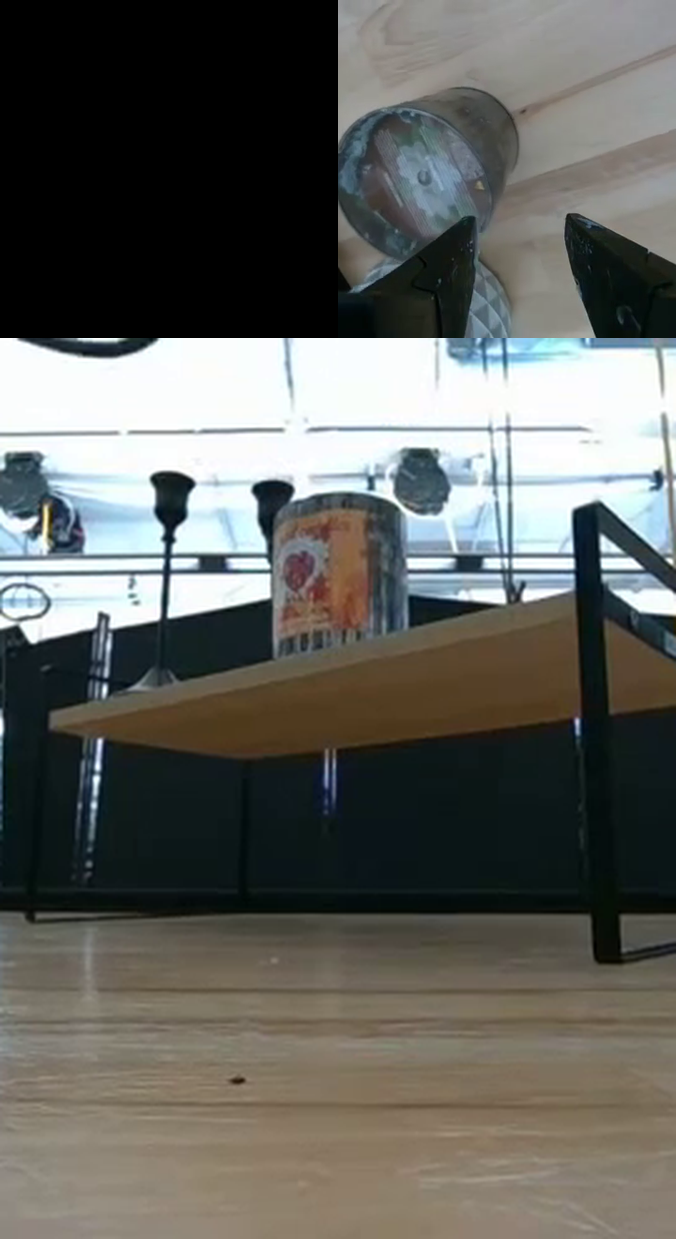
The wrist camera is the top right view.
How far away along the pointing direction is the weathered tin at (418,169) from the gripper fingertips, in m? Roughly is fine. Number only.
0.03
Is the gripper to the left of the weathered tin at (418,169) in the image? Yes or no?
No.
